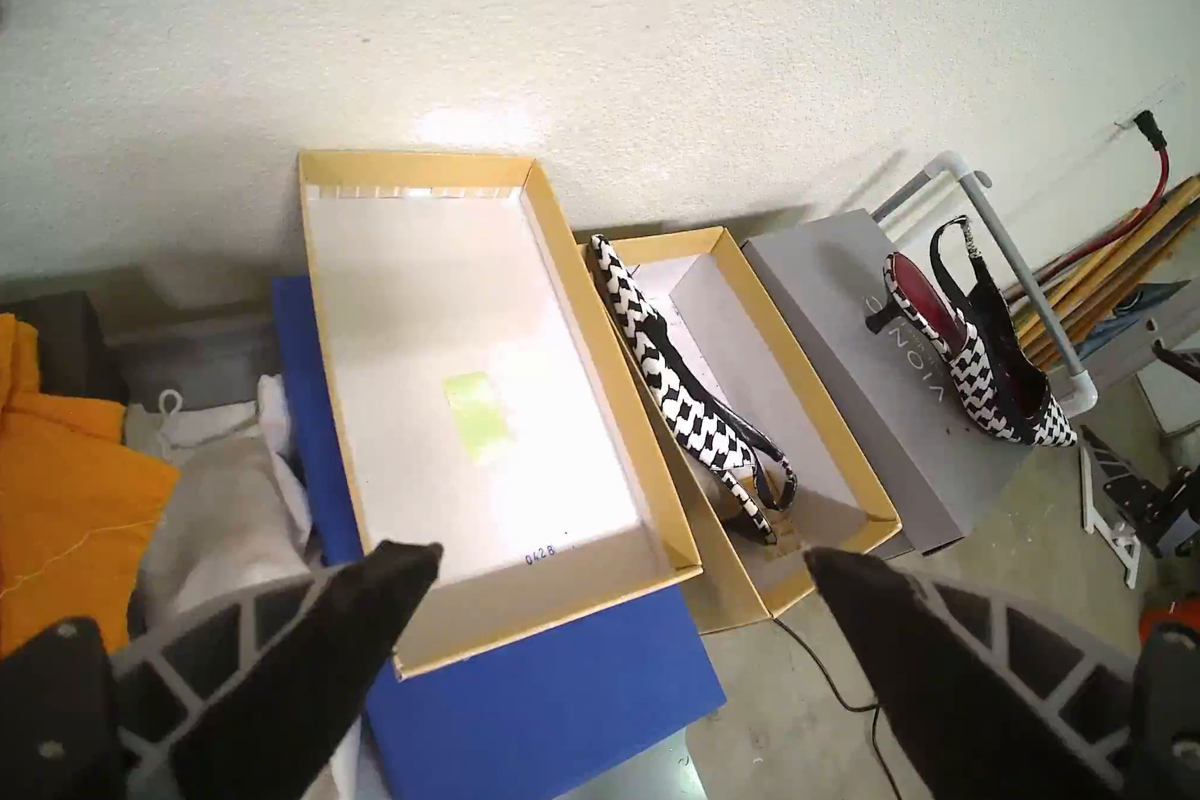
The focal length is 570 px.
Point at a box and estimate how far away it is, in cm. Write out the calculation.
Location: (491, 422)
Edges: (335, 419), (618, 344)
Apparent span = √((618 - 335)² + (419 - 344)²) = 293 px
Real span ≈ 15.7 cm
Distance = focal length × real span / apparent span = 570 × 15.7 / 293 = 30.5 cm
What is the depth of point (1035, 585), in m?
2.06
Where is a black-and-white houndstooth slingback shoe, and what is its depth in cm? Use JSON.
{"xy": [723, 442], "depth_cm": 38.9}
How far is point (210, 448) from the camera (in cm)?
32.3
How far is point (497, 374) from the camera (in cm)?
32.6
